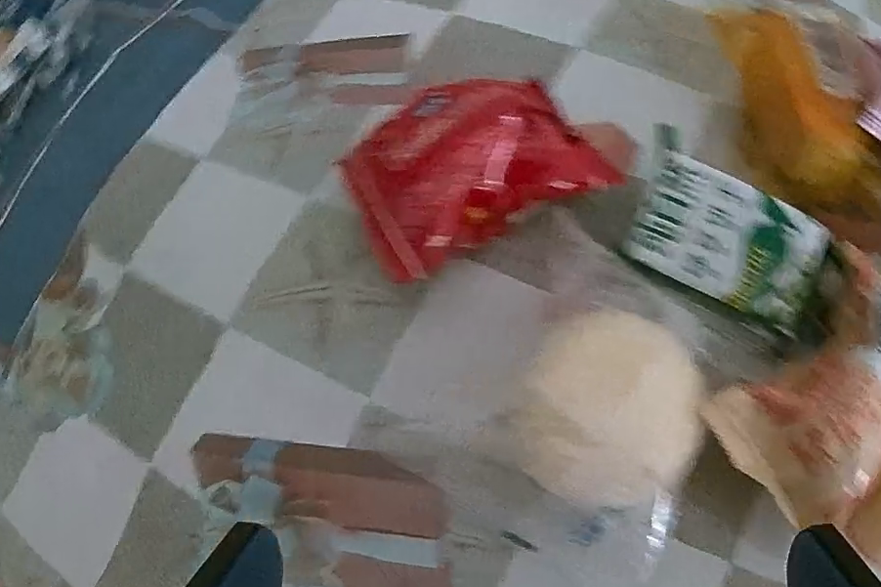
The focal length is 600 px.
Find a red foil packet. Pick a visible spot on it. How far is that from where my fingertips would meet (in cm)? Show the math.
Where the fingertips would meet: pixel (529, 513), depth ≈ 13.1 cm
Red foil packet: pixel (438, 181), depth ≈ 18.9 cm
Ahead = object depth − fingertip depth = 18.9 − 13.1 = 5.8 cm
Right of the fingertips ≈ -3.0 cm
Down from the fingertips ≈ -9.2 cm
Straight-line distance = √(ahead² + right² + down²) = √(5.8² + (-3.0)² + (-9.2)²) = 11.3 cm
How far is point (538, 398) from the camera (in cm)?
16.1
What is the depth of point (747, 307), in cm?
18.8
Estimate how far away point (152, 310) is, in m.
0.21
